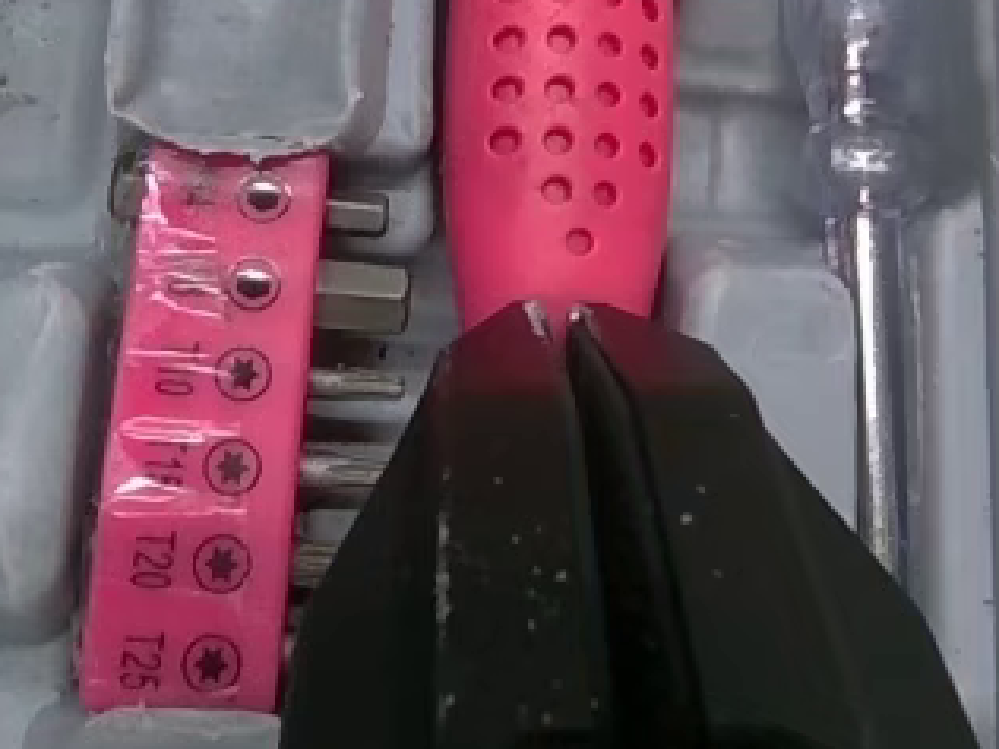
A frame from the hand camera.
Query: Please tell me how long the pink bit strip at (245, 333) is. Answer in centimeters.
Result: 4.5
